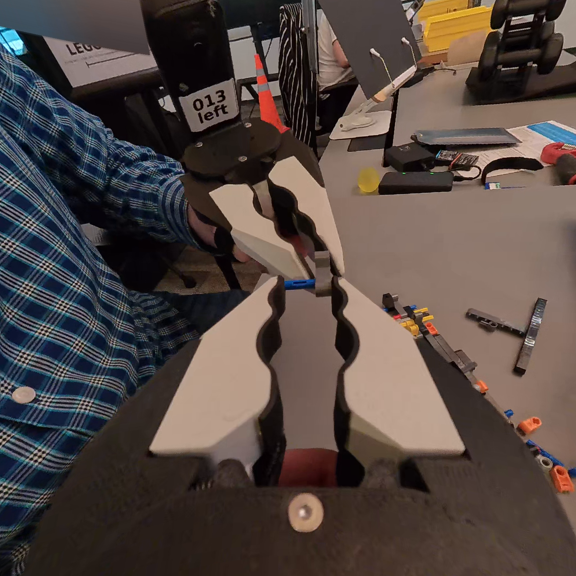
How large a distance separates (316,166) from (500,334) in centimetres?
24.9

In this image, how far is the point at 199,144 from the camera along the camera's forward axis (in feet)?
0.765

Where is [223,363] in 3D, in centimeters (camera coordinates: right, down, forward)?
(-1.8, 2.2, 8.4)

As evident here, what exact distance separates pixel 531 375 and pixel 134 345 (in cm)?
38.0

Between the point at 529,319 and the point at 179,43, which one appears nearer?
the point at 179,43

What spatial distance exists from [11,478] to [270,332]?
213 mm

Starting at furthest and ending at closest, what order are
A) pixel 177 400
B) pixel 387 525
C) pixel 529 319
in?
1. pixel 529 319
2. pixel 177 400
3. pixel 387 525

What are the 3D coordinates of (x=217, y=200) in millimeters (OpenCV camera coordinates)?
(-44, -55, 200)

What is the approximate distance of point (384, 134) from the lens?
0.832m

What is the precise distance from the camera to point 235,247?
0.213 meters

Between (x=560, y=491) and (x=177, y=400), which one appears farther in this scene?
(x=560, y=491)

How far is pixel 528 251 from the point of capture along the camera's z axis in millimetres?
361

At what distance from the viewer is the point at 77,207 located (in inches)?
15.46

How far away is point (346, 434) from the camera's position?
0.232 ft

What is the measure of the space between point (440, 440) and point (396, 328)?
0.040m

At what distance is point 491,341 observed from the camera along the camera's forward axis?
280 mm

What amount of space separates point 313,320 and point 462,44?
4.616 ft

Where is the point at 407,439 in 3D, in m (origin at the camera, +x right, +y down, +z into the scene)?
(0.026, 0.033, 0.061)

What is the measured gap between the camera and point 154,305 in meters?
0.417

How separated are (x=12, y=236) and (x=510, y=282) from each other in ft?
1.545

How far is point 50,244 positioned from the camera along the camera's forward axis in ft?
0.844

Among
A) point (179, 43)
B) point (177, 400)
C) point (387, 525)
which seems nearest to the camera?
point (387, 525)
